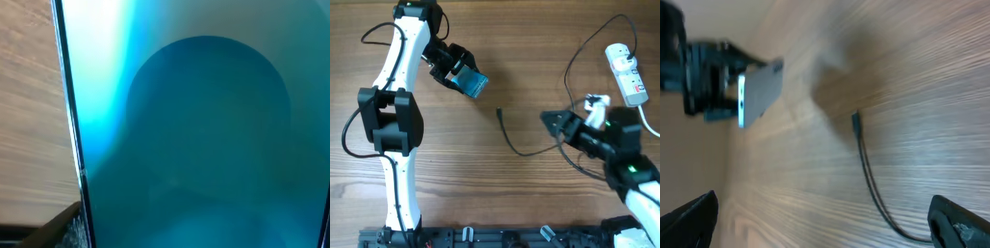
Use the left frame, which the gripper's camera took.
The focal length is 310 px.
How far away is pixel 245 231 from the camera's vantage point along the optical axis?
3.44 inches

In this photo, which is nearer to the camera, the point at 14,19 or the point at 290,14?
the point at 290,14

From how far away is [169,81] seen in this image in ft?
0.243

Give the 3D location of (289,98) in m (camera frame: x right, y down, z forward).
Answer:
(0.030, -0.006, 0.071)

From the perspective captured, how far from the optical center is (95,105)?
78mm

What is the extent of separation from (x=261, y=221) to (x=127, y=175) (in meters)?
0.039

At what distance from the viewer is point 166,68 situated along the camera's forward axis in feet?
0.239

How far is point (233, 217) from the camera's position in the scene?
86 mm

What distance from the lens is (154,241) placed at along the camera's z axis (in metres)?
0.092

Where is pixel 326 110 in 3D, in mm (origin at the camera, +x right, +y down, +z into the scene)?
(39, -3, 71)

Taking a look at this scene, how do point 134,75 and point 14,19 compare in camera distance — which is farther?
point 14,19

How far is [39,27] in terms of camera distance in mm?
157

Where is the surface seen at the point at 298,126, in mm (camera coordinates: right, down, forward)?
(33, 1, 74)

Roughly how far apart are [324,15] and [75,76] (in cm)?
5.8

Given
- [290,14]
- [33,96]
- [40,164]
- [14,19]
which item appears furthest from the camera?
[40,164]

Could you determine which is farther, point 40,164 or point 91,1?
point 40,164

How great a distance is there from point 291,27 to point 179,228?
6.1cm

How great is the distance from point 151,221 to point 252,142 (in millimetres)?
36

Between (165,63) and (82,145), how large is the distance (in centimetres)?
3.0

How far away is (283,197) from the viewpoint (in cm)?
8.2

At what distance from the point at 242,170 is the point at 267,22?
0.037 meters

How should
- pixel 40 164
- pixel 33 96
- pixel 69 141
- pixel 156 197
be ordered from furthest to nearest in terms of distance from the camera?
pixel 40 164 → pixel 69 141 → pixel 33 96 → pixel 156 197

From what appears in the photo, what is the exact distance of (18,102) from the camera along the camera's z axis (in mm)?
207
